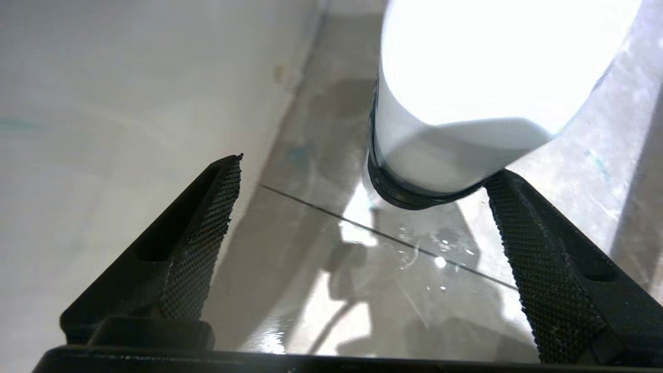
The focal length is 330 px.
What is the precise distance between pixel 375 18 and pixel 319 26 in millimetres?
58

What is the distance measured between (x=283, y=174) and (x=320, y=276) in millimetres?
101

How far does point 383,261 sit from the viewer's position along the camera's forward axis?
29.8 cm

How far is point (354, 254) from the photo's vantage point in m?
0.301

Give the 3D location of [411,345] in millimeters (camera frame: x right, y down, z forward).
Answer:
(68, 138, 288)

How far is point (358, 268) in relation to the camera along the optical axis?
299 millimetres

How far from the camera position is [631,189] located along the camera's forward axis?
0.935 feet

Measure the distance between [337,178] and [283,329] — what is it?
14.6cm

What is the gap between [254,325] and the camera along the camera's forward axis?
30.2cm

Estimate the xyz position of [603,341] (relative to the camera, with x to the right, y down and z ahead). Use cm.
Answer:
(5.4, 3.1, 6.6)

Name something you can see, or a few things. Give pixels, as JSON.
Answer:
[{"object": "white cylinder", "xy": [456, 104]}]

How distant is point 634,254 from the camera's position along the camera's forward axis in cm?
26.1

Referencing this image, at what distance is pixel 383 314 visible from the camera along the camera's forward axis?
0.960 feet

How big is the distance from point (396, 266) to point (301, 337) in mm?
106

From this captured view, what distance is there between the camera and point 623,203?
0.938 feet
